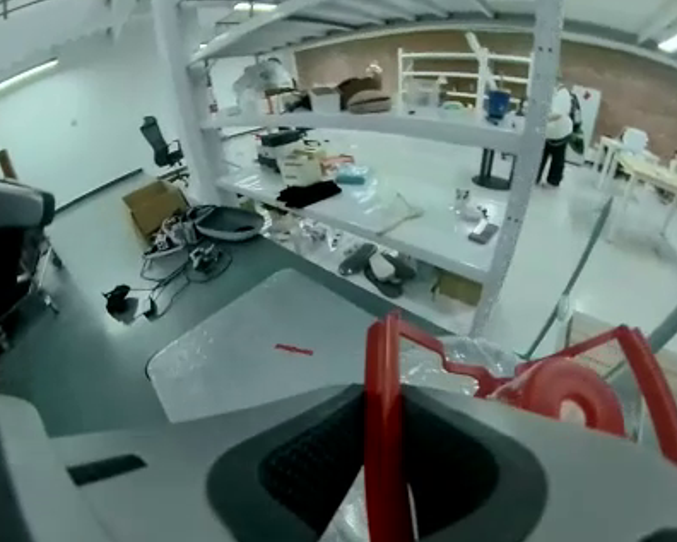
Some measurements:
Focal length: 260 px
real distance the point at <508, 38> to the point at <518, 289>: 5.22 m
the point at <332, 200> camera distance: 1.24 m
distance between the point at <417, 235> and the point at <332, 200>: 0.50 m
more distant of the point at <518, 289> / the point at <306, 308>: the point at <518, 289>
